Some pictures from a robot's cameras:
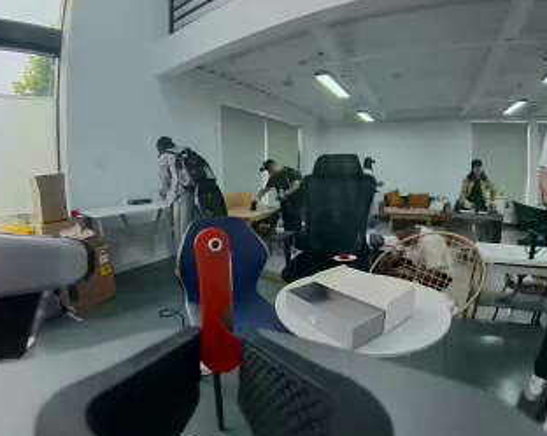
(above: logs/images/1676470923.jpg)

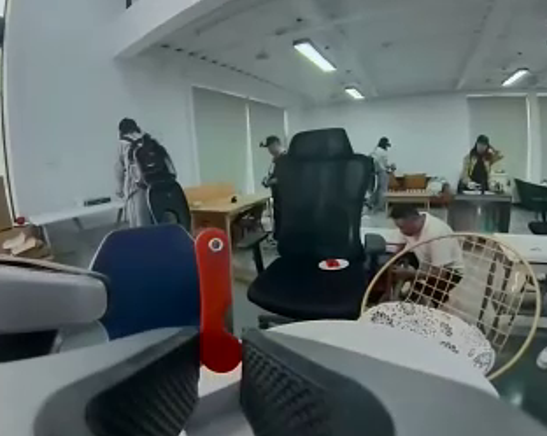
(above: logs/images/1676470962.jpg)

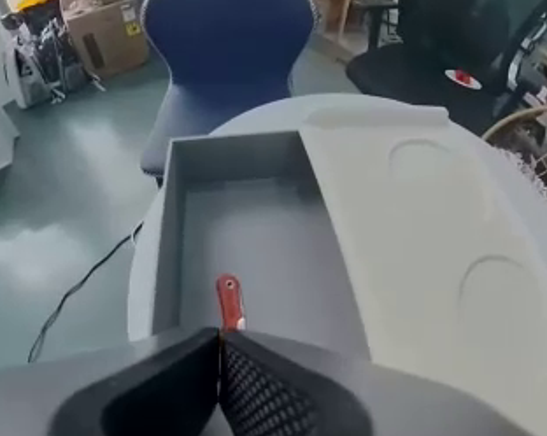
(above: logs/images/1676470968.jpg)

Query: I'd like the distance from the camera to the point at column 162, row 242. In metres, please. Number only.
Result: 0.15
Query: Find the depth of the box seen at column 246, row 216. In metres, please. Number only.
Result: 0.23
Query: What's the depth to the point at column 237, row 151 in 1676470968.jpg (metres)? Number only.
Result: 0.21
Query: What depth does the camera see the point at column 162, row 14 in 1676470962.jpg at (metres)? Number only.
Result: 1.86
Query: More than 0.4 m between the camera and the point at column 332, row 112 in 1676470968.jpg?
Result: No
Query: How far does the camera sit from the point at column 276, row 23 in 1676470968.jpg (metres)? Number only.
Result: 0.59
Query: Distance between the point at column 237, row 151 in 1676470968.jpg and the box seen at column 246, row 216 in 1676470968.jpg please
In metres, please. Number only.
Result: 0.06
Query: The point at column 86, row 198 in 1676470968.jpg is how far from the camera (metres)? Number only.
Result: 1.02
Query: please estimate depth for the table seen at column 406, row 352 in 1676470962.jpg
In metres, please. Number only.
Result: 0.44
